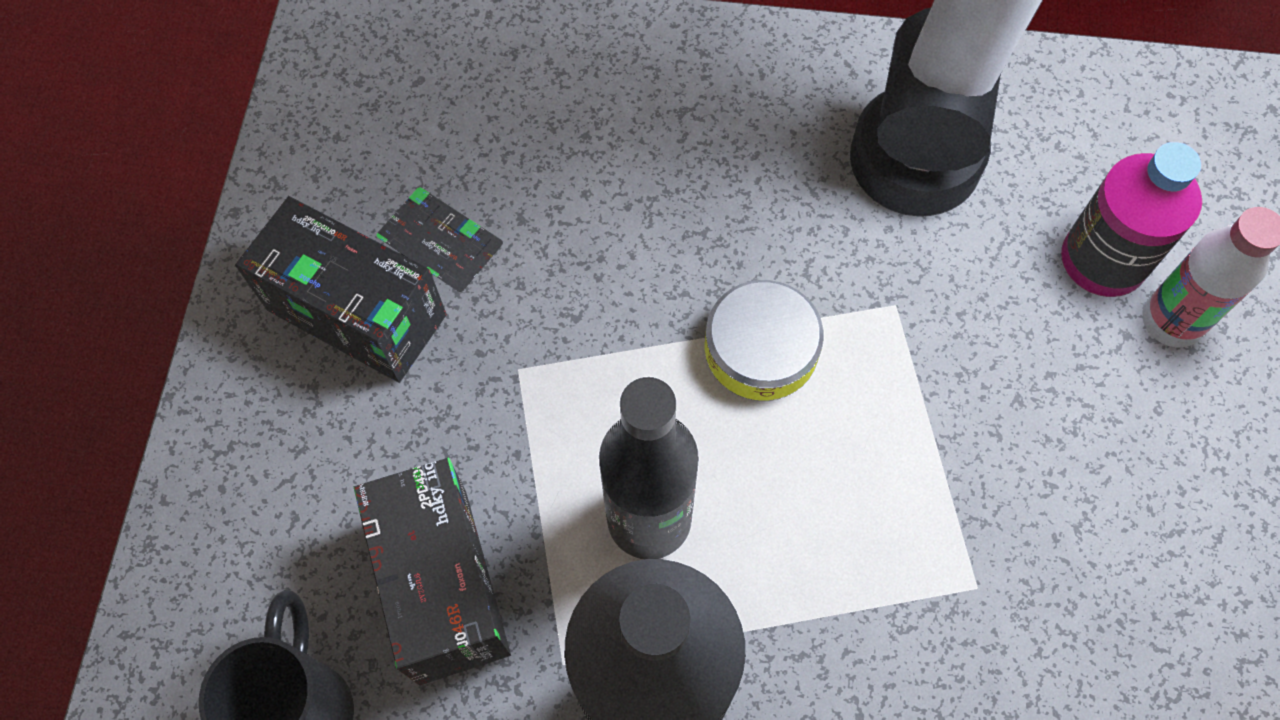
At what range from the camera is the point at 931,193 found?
90.1 centimetres

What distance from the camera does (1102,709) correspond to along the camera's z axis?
789 mm

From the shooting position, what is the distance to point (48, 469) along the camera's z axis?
1.714m

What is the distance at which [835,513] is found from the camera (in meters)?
0.841

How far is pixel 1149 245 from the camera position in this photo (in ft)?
2.713

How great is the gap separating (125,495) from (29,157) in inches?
24.15

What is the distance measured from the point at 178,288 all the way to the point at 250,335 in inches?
39.98

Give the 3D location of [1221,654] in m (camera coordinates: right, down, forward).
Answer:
(0.390, 0.198, 0.801)

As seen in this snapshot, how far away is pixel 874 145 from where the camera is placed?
0.916m

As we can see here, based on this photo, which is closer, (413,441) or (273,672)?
(273,672)

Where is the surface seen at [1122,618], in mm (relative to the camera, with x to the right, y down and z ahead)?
(328, 176, 811)

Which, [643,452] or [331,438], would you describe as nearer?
[643,452]

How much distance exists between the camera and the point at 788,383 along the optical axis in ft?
2.773

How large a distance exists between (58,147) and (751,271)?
1.460 meters

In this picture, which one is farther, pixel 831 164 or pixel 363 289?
pixel 831 164

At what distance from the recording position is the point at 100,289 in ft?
5.983

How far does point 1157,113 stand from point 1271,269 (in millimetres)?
155
